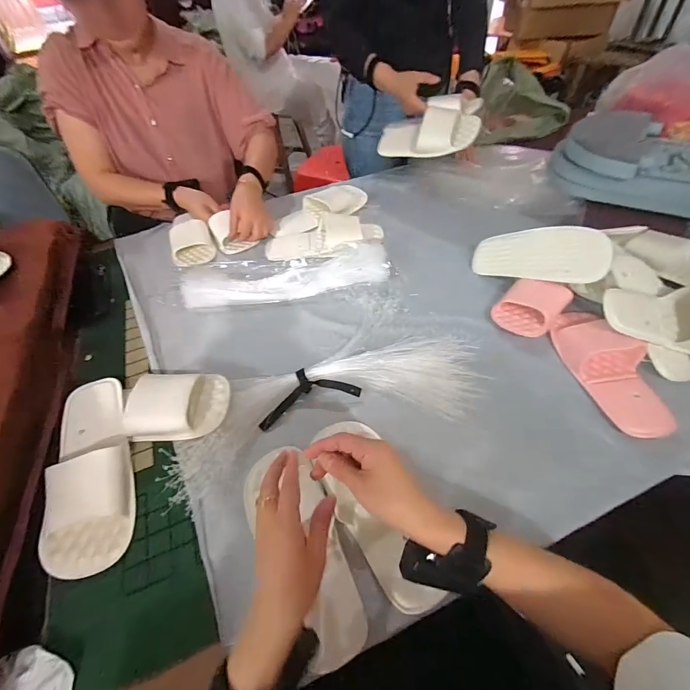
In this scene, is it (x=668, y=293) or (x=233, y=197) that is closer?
(x=668, y=293)

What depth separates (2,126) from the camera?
5.950 ft

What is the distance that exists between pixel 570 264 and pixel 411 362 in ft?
1.08

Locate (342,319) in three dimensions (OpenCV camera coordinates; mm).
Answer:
(-5, -48, 659)

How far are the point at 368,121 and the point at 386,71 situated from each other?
0.23 meters

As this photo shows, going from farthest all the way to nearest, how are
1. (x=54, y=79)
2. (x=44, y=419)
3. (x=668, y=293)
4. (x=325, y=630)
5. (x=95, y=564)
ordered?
(x=54, y=79)
(x=668, y=293)
(x=44, y=419)
(x=95, y=564)
(x=325, y=630)

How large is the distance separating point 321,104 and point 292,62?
27.0 centimetres

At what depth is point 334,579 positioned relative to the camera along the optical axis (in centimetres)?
39.4

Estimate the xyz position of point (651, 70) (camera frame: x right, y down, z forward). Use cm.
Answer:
(88.4, -79.1, 101.3)

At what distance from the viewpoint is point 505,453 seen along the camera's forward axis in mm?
495

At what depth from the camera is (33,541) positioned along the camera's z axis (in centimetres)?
42.6

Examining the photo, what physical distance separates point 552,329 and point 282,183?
7.494 feet

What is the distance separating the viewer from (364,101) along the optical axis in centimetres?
100.1

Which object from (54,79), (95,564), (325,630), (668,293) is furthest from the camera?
(54,79)

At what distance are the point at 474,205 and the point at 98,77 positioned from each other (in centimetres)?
92.7

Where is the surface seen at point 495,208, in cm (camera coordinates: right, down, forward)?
(37.9, -34.4, 88.5)

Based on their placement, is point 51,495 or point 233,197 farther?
point 233,197

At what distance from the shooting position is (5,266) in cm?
62.3

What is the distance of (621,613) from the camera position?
292 mm

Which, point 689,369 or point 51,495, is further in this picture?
point 689,369

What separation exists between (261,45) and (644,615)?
2.17 meters

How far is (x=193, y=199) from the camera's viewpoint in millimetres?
833

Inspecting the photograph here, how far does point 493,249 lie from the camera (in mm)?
703
